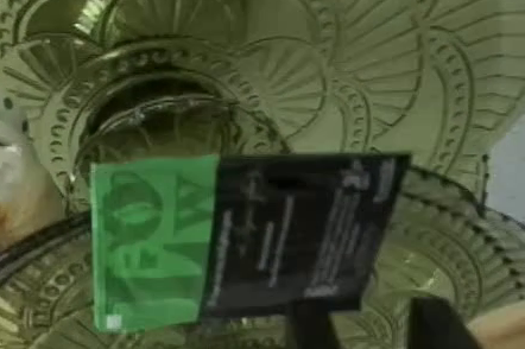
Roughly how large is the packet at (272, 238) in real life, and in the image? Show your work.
Real size: about 7.7 cm
Edges: (93, 248), (385, 232)
Size in the image = sqrt((385 - 93)^2 + (248 - 232)^2) = 292 px
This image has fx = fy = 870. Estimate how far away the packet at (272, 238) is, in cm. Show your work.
Distance = focal length * real size / size in the image = 870 * 7.7 / 292 = 22.9 cm
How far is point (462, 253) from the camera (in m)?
0.249
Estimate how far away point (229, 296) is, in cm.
23.5
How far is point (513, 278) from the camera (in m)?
0.260
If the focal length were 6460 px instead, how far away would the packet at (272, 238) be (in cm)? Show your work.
Distance = focal length * real size / size in the image = 6460 * 7.7 / 292 = 170.3 cm
